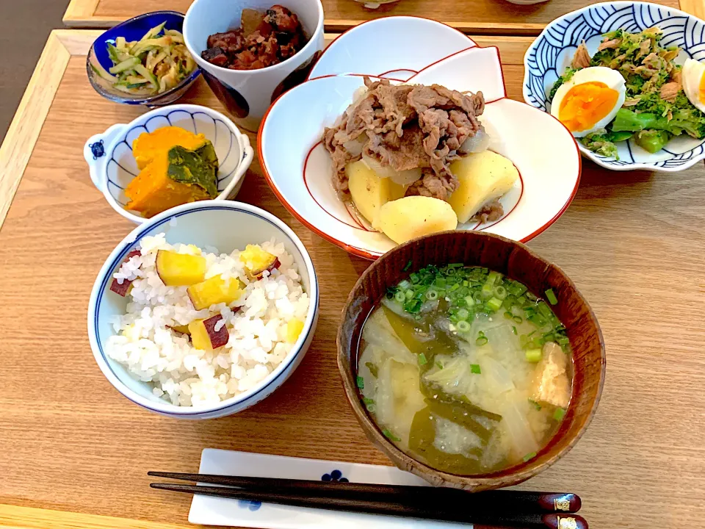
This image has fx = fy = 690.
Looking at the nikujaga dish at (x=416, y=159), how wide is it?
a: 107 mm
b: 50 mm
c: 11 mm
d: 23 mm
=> a
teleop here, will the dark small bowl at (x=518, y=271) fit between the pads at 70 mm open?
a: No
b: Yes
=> a
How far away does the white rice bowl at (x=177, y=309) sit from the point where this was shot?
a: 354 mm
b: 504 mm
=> a
